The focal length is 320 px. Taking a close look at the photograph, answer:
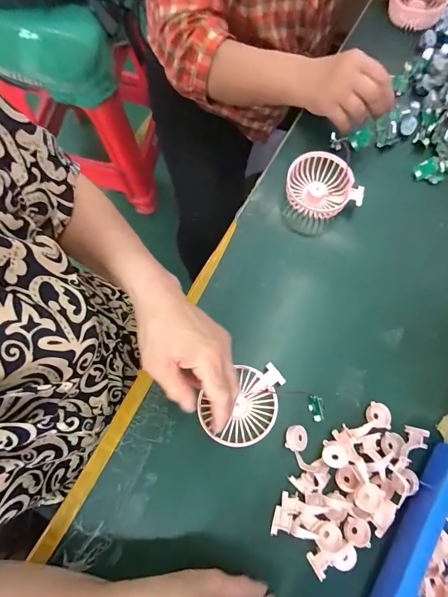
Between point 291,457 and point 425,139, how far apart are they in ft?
1.60

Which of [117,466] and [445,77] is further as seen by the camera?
[445,77]

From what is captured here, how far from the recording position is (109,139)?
38.16 inches

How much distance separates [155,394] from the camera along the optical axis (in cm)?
38.8

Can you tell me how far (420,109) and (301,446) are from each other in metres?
0.51

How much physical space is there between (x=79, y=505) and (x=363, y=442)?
33.0cm

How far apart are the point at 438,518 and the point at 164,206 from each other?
3.922 feet

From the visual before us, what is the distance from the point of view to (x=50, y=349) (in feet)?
0.89

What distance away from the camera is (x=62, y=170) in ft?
1.06

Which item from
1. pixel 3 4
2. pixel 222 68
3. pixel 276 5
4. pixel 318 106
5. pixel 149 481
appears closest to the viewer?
pixel 149 481

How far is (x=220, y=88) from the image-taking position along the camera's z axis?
1.802 feet

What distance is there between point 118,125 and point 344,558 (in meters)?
1.08

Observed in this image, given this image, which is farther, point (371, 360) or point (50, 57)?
point (50, 57)

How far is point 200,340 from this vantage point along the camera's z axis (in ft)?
0.93

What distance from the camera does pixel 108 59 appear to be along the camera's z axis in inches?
34.52

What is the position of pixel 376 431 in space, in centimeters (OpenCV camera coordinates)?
(18.2, 16.2, 35.0)

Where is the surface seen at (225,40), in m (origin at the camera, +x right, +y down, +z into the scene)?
(0.008, -0.370, 0.531)

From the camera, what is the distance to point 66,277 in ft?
0.97

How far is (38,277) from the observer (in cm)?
26.9

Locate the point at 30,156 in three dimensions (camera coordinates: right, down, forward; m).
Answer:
(-0.153, -0.108, 0.290)

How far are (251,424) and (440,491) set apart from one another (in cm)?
20.8

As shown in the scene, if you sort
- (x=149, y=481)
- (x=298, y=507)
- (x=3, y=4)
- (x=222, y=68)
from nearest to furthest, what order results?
(x=298, y=507) → (x=149, y=481) → (x=222, y=68) → (x=3, y=4)

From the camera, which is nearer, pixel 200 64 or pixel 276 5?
pixel 200 64
